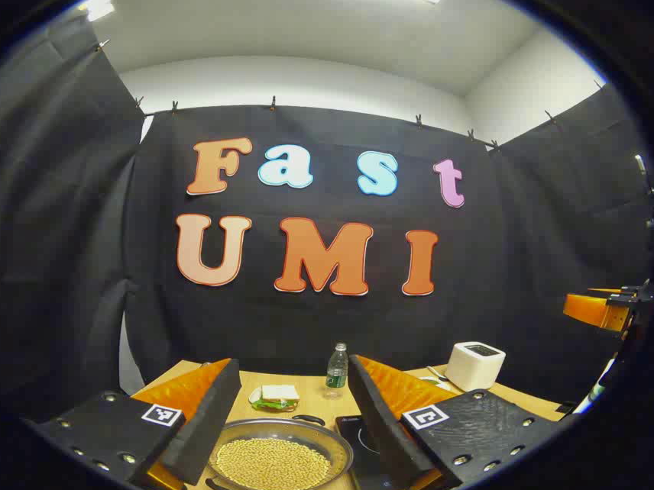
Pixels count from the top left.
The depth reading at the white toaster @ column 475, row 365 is 21.8 inches.
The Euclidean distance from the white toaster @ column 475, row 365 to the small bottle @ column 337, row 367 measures 17.0 inches.
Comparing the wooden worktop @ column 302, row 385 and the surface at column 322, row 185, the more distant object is the surface at column 322, row 185.
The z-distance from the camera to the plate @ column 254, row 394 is 21.6 inches.
